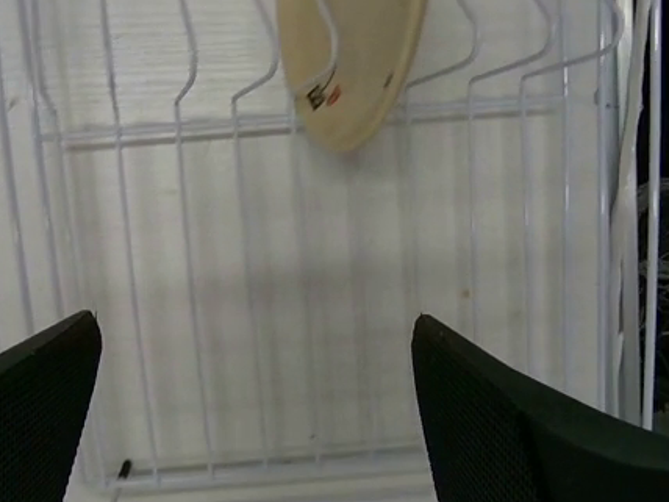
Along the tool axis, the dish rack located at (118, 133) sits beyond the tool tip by 18.1 cm.
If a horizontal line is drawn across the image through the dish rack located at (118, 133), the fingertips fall below it.
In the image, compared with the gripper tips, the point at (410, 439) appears lower.
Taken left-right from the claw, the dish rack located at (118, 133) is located 8.4 cm left.
